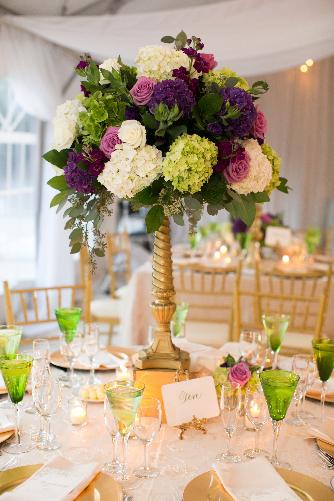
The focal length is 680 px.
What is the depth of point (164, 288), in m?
1.874
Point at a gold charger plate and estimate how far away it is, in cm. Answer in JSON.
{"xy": [111, 349], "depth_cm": 232.5}
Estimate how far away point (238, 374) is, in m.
1.811
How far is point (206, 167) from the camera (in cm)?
164.7
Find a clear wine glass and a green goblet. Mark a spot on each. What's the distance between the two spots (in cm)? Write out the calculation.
Clear wine glass: pixel (230, 417), depth ≈ 158.2 cm
Green goblet: pixel (278, 403), depth ≈ 156.9 cm
Offset across the image ≈ 11.5 cm
Depth offset = 158.2 - 156.9 = 1.3 cm
Total distance = √(offset across the image² + depth offset²) = √(11.5² + 1.3²) = 11.6 cm
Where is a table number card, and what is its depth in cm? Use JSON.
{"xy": [190, 400], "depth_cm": 176.4}
